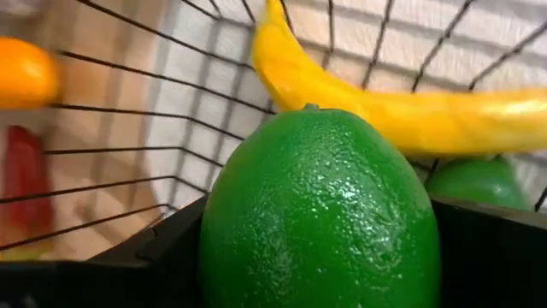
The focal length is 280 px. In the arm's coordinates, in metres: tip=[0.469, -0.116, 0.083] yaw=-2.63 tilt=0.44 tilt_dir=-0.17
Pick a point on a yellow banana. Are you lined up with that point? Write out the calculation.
Yellow banana: pixel (385, 102)
Going straight down, the gripper lands at: (304, 201)
Error right in the image ≈ 0.030 m
Error up in the image ≈ 0.041 m
Image right, in the arm's axes = (cos(yaw), sin(yaw)) = (cos(-2.63), sin(-2.63)) = (-0.872, -0.490)
Image up, in the arm's axes = (-sin(yaw), cos(yaw)) = (0.490, -0.872)
Move = error right × image right + error up × image up = 0.030 × (-0.872, -0.490) + 0.041 × (0.490, -0.872) = (-0.006, -0.050) m
Goal = tip + move = (0.469, -0.116) + (-0.006, -0.050) = (0.463, -0.166) m
Length of the move = √((-0.006)² + (-0.050)²) = 0.050 m
Lined up (within 0.02 m)? 0.050 ≥ 0.02, so no
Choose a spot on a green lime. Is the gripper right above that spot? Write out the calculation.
Green lime: pixel (478, 185)
Going straight down, the gripper lands at: (304, 201)
Error right in the image ≈ 0.072 m
Error up in the image ≈ 0.002 m
Image right, in the arm's axes = (cos(yaw), sin(yaw)) = (cos(-2.63), sin(-2.63)) = (-0.872, -0.490)
Image up, in the arm's axes = (-sin(yaw), cos(yaw)) = (0.490, -0.872)
Move = error right × image right + error up × image up = 0.072 × (-0.872, -0.490) + 0.002 × (0.490, -0.872) = (-0.062, -0.037) m
Goal = tip + move = (0.469, -0.116) + (-0.062, -0.037) = (0.407, -0.153) m
Length of the move = √((-0.062)² + (-0.037)²) = 0.072 m
Lined up (within 0.02 m)? 0.072 ≥ 0.02, so no
